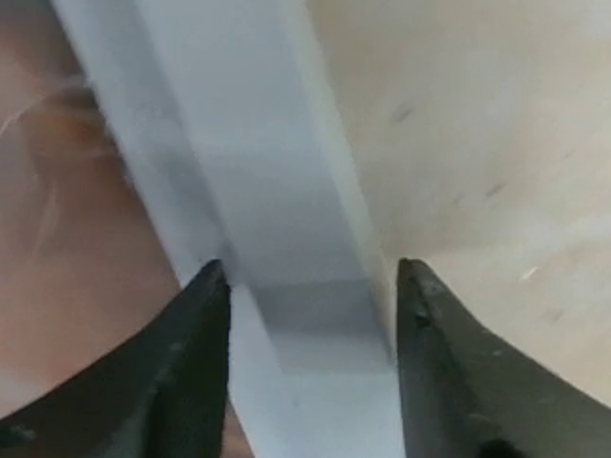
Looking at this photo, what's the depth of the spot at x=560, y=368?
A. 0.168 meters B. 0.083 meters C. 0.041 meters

A. 0.168 meters

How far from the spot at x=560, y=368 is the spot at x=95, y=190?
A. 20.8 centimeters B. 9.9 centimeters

B. 9.9 centimeters

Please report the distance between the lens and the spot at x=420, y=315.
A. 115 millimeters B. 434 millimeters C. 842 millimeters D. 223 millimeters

A. 115 millimeters

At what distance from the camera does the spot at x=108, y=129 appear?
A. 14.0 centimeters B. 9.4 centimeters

A. 14.0 centimeters

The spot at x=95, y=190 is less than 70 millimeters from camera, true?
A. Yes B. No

B. No

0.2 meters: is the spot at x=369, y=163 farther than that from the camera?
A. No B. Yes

A. No

